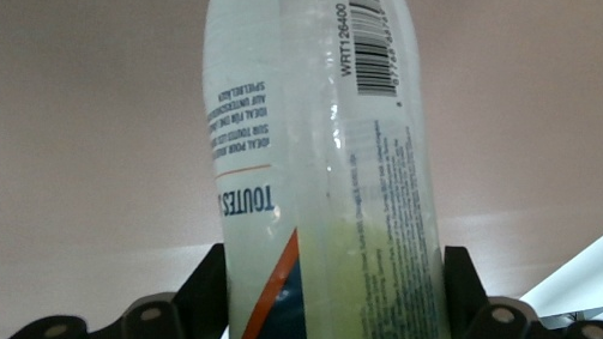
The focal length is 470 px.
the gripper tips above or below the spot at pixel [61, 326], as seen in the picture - Above.
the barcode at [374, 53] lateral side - Right.
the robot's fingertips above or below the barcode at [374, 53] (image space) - Below.
